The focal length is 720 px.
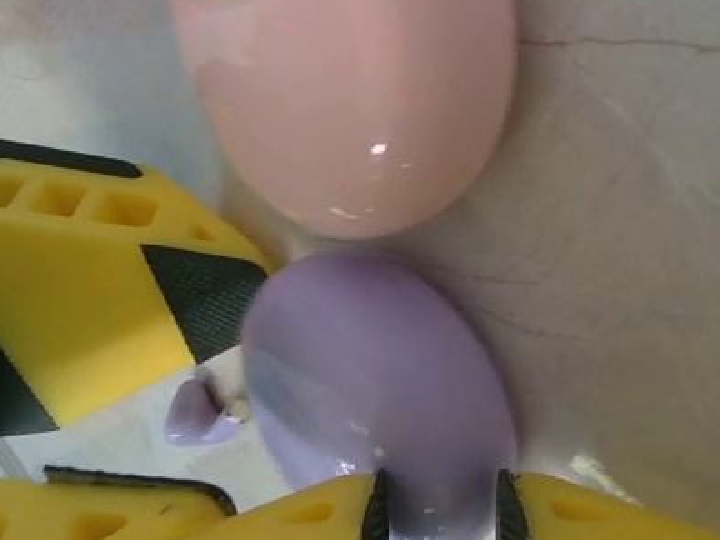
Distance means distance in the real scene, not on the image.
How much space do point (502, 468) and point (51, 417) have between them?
3.75 inches

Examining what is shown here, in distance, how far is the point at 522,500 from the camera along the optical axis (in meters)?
0.079

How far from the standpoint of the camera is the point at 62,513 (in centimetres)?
8.6

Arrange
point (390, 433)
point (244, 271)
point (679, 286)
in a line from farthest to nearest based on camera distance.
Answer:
point (244, 271), point (390, 433), point (679, 286)

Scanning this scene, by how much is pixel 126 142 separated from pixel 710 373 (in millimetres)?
144

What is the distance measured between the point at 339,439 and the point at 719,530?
4.9 centimetres

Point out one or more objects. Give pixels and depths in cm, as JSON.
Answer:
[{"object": "glossy purple case", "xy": [375, 391], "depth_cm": 9.3}]

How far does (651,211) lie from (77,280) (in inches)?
3.88

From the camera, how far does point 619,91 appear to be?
69 mm

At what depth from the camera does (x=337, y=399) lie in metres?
0.098

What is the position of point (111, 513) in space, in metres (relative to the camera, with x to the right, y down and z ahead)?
(-0.029, 0.028, 0.087)

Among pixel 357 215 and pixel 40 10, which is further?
pixel 40 10

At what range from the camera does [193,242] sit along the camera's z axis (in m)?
0.129

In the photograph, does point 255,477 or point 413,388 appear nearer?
point 413,388

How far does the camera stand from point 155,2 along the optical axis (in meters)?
0.138

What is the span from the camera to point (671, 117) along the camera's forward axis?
0.065m

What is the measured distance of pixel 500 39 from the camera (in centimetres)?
6.7

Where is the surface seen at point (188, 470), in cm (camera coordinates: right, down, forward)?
(-5.4, 6.4, 23.7)
